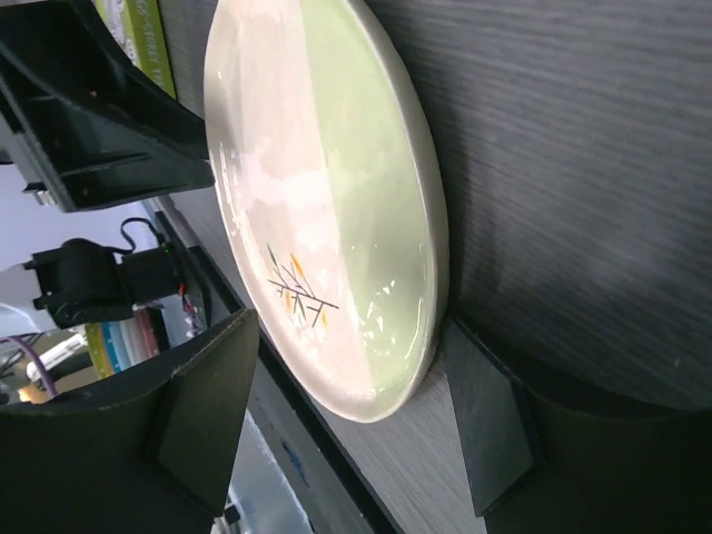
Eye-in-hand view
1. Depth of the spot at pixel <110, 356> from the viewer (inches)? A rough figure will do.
Approximately 34 in.
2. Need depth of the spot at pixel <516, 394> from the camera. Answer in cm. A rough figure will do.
Approximately 8 cm.
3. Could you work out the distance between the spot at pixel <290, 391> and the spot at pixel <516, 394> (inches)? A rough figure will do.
Approximately 11 in.
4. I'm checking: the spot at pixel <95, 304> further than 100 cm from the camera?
No.
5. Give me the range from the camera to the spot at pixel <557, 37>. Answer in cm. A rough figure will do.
Approximately 10 cm.
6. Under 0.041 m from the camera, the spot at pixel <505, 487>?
No.
